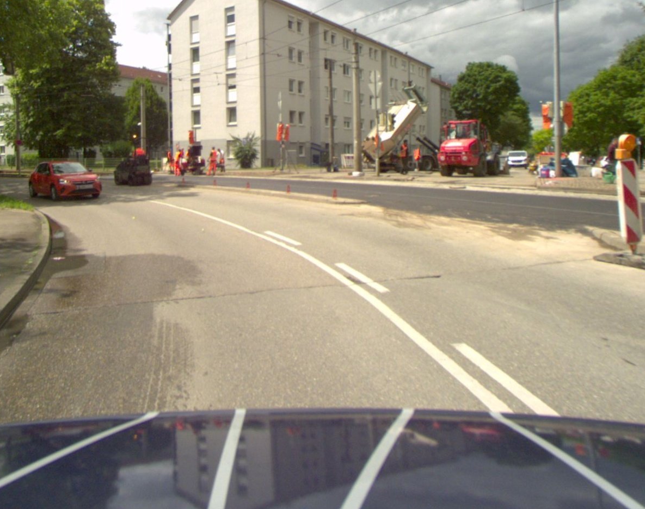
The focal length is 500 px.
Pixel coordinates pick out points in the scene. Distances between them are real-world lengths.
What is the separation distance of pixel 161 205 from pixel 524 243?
10.8m

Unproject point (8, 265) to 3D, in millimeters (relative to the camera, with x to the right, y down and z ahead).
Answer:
(-4710, 216, 6907)

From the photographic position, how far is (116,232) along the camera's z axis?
34.5ft

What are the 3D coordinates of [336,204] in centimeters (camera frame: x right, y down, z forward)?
(29, -140, 1392)

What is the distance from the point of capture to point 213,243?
9.27 metres

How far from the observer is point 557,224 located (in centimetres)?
1047

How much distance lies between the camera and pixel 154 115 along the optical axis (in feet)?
231

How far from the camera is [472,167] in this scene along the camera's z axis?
2383 centimetres

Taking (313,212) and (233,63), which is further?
(233,63)

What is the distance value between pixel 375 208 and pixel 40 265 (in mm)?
8460

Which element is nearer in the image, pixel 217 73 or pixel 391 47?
pixel 217 73

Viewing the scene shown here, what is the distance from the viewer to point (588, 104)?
186ft

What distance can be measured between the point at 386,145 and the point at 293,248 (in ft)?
69.9

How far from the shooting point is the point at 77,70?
43.2 metres

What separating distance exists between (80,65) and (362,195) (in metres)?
38.9

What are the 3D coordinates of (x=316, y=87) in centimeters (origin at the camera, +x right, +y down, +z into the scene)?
(-71, -1583, 4575)

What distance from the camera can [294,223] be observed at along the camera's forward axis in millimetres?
11010

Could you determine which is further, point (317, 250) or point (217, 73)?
point (217, 73)

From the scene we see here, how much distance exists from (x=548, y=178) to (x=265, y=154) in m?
23.4

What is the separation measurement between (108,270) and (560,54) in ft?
62.7

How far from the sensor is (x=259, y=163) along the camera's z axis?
38.7m

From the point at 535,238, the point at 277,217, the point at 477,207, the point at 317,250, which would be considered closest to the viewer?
the point at 317,250

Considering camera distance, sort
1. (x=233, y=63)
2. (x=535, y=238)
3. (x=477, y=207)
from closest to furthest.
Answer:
1. (x=535, y=238)
2. (x=477, y=207)
3. (x=233, y=63)
